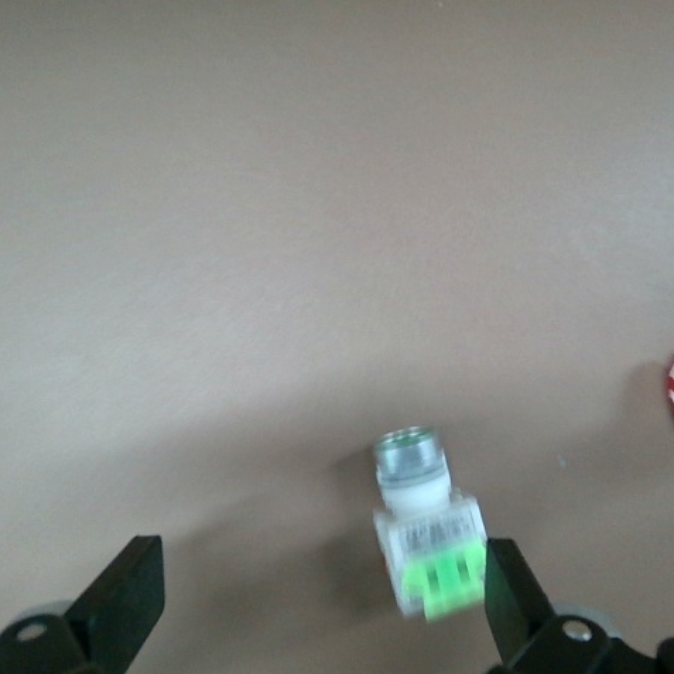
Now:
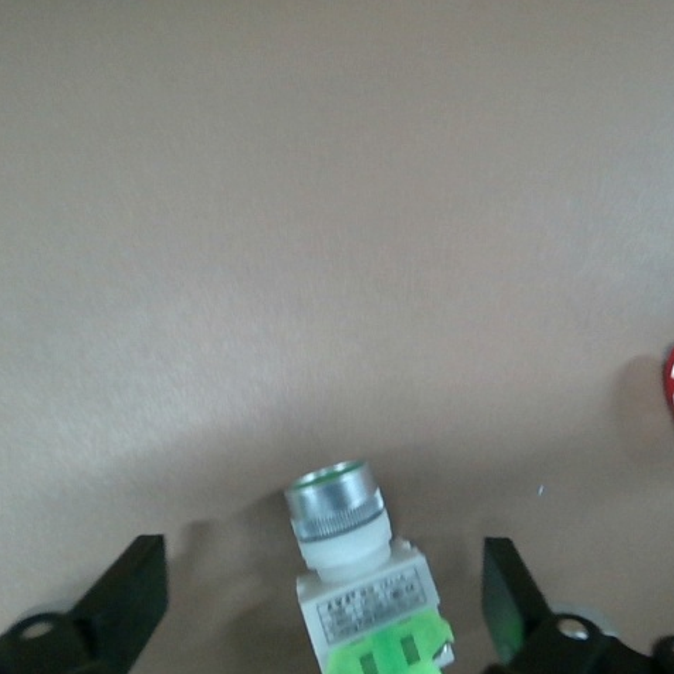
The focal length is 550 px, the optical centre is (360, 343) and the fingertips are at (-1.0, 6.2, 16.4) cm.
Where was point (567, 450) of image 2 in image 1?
[584, 432]
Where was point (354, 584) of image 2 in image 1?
[425, 521]
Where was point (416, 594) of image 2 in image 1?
[470, 532]
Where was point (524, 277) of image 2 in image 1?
[552, 285]
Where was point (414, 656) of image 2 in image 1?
[466, 576]
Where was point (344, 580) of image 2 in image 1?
[417, 518]
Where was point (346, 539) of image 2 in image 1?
[420, 489]
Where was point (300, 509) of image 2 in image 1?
[384, 465]
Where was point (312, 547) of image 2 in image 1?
[392, 493]
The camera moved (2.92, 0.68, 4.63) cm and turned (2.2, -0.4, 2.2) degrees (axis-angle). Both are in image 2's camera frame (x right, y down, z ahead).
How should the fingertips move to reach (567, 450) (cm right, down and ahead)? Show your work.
Same point in image 1: (584, 432)
Lens distortion: small
With the camera's turn undone = (584, 432) rotated by (-2.2, 0.4, -2.2) degrees = (594, 445)
Parallax in x = 594 - 567 = 27 px
Pixels from centre = 594 - 360 = 234 px
Depth = (focal length · move right - pixels from centre · move ahead) / parallax = (550 · 2.92 - 234 · 4.63) / 27 = (1606 - 1083.42) / 27 = 522.58 / 27 = 19.4 cm
Right of the camera = (x - centre x) · depth / focal length = (567 - 360) · 19.4 / 550 = 7.3 cm
Down from the camera = (y - centre y) · depth / focal length = (450 - 343) · 19.4 / 550 = 3.8 cm
From the fingertips = (right, down, depth) - fingertips = (7.3, 3.8, 19.4) - (-1.0, 6.2, 16.4) = (8.3, -2.4, 3.0) cm
If I closed now, would that point be between the fingertips? no
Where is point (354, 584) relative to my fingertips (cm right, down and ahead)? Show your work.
Same point in image 1: (425, 521)
Lens distortion: small
With the camera's turn undone = (425, 521) rotated by (-2.2, 0.4, -2.2) degrees = (437, 542)
Parallax in x = 437 - 354 = 83 px
Pixels from centre = 437 - 360 = 77 px
Depth = (focal length · move right - pixels from centre · move ahead) / parallax = (550 · 2.92 - 77 · 4.63) / 83 = (1606 - 356.51) / 83 = 1249.49 / 83 = 15.1 cm
Right of the camera = (x - centre x) · depth / focal length = (354 - 360) · 15.1 / 550 = -0.2 cm
Down from the camera = (y - centre y) · depth / focal length = (584 - 343) · 15.1 / 550 = 6.6 cm
From the fingertips = (right, down, depth) - fingertips = (-0.2, 6.6, 15.1) - (-1.0, 6.2, 16.4) = (0.8, 0.4, -1.3) cm
If I closed now, would that point be between the fingertips? yes
